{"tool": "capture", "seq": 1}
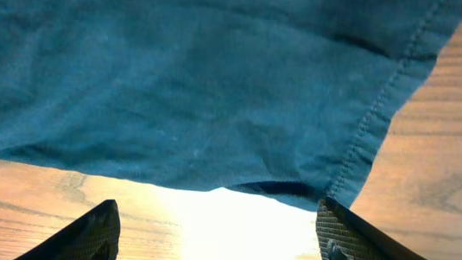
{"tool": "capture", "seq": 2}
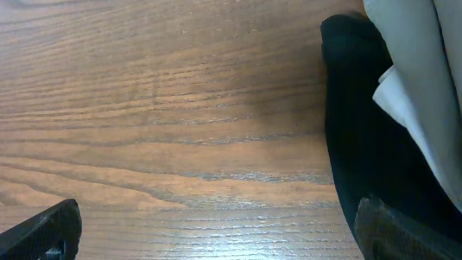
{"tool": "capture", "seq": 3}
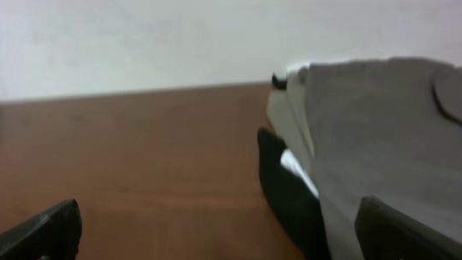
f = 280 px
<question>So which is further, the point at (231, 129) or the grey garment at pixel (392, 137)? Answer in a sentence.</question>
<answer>Of the pair the point at (231, 129) and the grey garment at pixel (392, 137), the one farther out is the point at (231, 129).</answer>
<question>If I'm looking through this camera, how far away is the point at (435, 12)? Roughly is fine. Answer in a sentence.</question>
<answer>In camera coordinates, the point at (435, 12) has a depth of 54 centimetres.</answer>
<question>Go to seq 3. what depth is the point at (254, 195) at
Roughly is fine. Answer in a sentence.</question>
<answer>The estimated depth of the point at (254, 195) from the camera is 34 centimetres.</answer>
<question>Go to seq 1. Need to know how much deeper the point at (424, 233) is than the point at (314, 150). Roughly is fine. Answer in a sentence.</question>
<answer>The range offset of the point at (424, 233) beyond the point at (314, 150) is 4 centimetres.</answer>
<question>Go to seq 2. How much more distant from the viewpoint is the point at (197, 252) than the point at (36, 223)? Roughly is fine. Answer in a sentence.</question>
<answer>From the camera, the point at (197, 252) is more distant than the point at (36, 223) by 13 centimetres.</answer>
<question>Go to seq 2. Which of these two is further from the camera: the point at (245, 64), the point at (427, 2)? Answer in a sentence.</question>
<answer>Given the point at (245, 64) and the point at (427, 2), the farther one from the lens is the point at (245, 64).</answer>
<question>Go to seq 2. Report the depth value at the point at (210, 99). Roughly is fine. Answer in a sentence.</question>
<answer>From where the picture was taken, the point at (210, 99) is about 22 centimetres away.</answer>
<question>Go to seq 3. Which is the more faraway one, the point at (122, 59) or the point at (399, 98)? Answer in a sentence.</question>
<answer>Seen from the camera, of the point at (122, 59) and the point at (399, 98) the further one is the point at (122, 59).</answer>
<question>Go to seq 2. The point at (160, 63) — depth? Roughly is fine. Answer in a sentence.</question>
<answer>The point at (160, 63) is at a depth of 24 centimetres.</answer>
